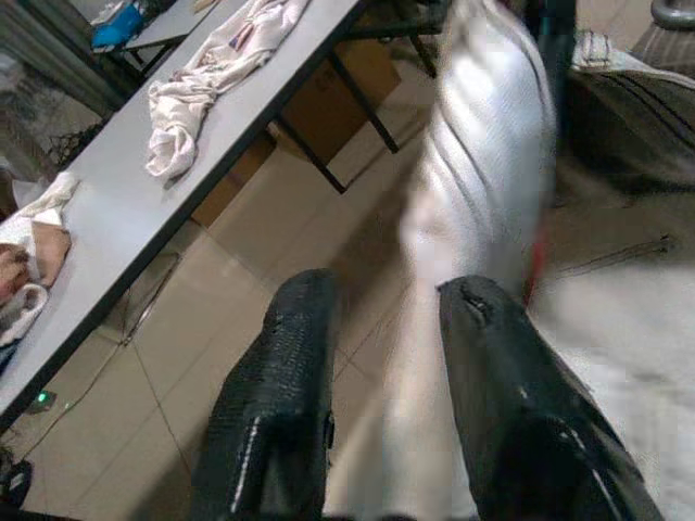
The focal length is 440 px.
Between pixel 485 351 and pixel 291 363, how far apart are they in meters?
0.03

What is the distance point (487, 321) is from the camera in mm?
75

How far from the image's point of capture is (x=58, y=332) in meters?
0.53

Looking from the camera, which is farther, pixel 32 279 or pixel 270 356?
pixel 32 279

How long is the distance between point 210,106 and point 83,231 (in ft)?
0.93

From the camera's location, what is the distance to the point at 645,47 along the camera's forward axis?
688 mm

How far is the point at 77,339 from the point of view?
518 mm

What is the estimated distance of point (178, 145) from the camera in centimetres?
57.9

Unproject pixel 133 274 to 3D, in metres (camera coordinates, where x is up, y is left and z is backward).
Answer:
(-0.012, 0.265, -0.529)

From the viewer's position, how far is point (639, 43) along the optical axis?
2.306 ft

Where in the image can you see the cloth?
[477,195]

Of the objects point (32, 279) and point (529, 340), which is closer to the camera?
point (529, 340)

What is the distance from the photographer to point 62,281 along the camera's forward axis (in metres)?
0.62

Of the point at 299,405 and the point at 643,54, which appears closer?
the point at 299,405

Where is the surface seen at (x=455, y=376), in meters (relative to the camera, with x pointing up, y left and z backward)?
(-0.021, -0.020, -0.082)

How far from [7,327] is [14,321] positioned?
0.01 meters

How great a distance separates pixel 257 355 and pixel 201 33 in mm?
1122

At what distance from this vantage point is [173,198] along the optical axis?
55.8cm
